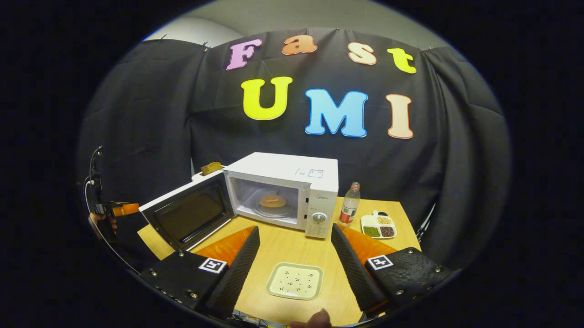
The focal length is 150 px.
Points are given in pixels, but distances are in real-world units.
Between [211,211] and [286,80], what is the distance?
31.35 inches

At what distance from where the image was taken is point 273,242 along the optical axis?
0.451 m

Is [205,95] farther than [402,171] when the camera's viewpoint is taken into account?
Yes

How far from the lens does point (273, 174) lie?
1.559ft

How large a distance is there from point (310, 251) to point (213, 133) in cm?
95.2

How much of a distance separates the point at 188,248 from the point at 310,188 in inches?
19.45

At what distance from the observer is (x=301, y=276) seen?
30.7 centimetres

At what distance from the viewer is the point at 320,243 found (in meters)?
0.446

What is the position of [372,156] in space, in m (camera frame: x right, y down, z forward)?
(0.402, -0.061, 0.660)

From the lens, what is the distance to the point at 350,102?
2.029ft

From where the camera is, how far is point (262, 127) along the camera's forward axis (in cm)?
79.4

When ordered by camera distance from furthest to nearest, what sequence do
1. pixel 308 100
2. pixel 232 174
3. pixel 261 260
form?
pixel 308 100
pixel 232 174
pixel 261 260

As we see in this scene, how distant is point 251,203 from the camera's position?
0.604 metres

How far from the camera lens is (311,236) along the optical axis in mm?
461

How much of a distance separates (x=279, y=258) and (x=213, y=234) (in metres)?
0.278

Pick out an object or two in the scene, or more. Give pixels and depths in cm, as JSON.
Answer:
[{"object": "rounded light-wood table", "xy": [292, 248], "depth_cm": 42.5}, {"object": "white microwave oven", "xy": [292, 182], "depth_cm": 44.4}]

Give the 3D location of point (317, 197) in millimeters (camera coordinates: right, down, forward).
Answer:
(71, 98, 400)

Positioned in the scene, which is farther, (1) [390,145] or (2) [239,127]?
(2) [239,127]
